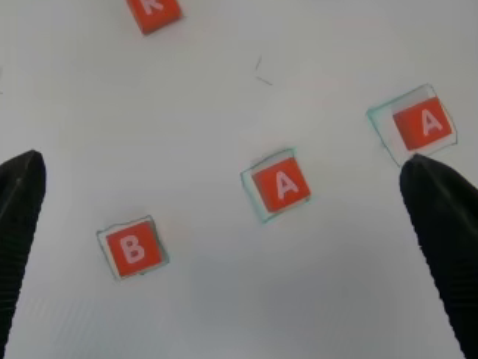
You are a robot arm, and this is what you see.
Along the viewing direction, how far away is the orange block located at x=421, y=121 (centimetres)? Return JSON. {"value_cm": 33.9}
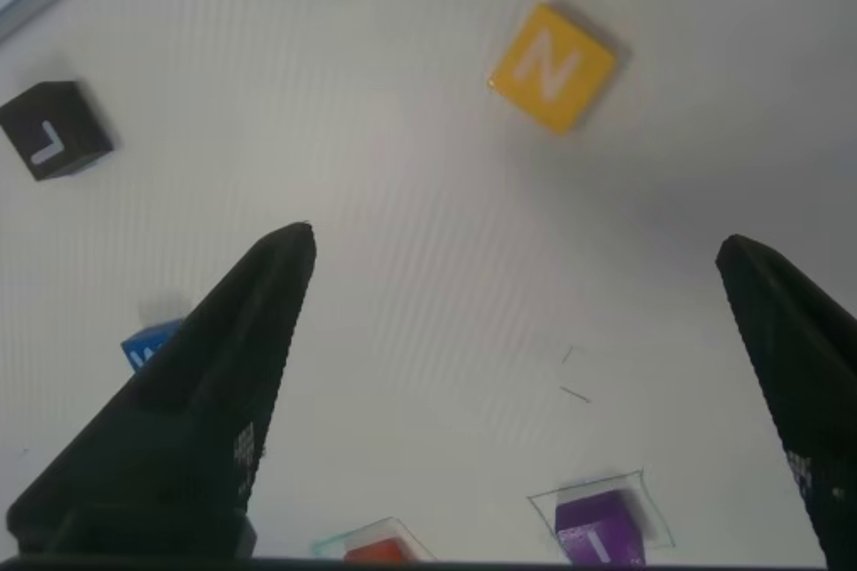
Along the viewing direction, how far away is the block located at x=554, y=68 (centimetres)? Return JSON. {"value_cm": 16.9}
